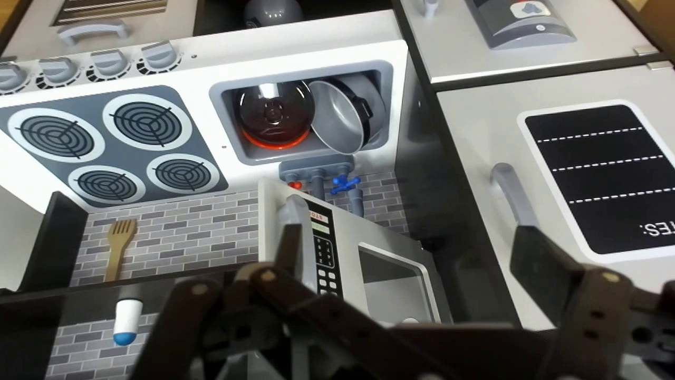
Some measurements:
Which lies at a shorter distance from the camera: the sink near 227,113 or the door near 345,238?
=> The door.
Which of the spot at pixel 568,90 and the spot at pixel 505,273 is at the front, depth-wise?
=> The spot at pixel 505,273.
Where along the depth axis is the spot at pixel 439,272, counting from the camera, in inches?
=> 19.2 in.
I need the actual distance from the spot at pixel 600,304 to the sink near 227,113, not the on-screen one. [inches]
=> 21.1 in.
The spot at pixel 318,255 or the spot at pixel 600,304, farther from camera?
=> The spot at pixel 318,255.
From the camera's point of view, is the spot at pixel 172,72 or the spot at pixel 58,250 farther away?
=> The spot at pixel 58,250.
